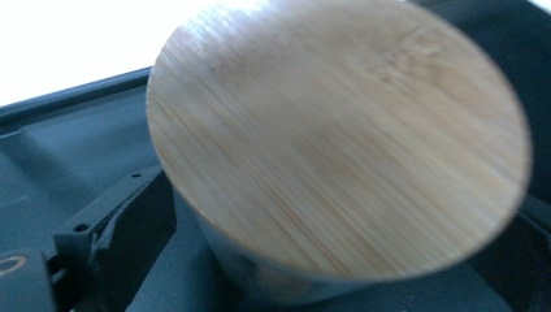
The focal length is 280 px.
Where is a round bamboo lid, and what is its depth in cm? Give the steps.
Pixel: (337, 124)
Opposite edges: (153, 140), (528, 140)
Size in the image = 528 − 153 = 375 px
Actual size ≈ 6.6 cm
Distance = focal length × actual size / size in the image = 280 × 6.6 / 375 = 4.9 cm
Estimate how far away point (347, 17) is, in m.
0.066
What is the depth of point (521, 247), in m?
0.063
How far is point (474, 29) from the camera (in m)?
0.217
